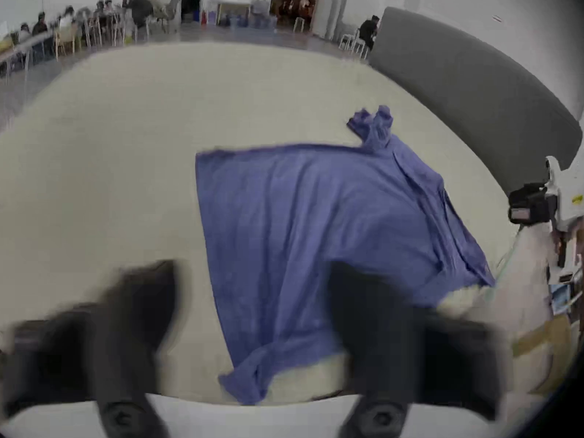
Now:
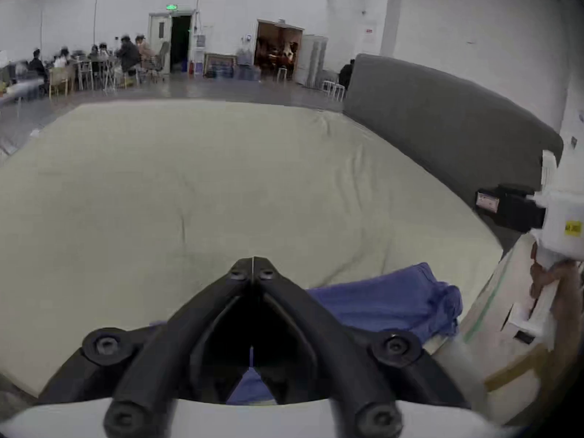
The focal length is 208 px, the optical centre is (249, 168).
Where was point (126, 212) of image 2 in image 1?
[155, 147]
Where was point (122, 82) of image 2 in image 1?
[131, 35]
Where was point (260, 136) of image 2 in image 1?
[290, 77]
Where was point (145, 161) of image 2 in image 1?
[171, 97]
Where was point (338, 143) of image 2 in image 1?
[367, 91]
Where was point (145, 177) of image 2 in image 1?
[173, 112]
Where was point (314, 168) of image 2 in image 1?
[348, 111]
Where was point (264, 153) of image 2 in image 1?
[297, 93]
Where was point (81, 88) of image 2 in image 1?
[89, 44]
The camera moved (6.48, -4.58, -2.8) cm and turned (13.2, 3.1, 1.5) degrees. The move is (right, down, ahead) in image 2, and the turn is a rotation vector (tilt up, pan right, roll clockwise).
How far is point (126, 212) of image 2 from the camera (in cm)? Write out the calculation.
Same point in image 1: (155, 147)
Lens distortion: too large to triangulate
Depth: about 40.7 cm
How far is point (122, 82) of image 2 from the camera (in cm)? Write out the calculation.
Same point in image 1: (131, 35)
Lens distortion: too large to triangulate
Depth: about 388.1 cm
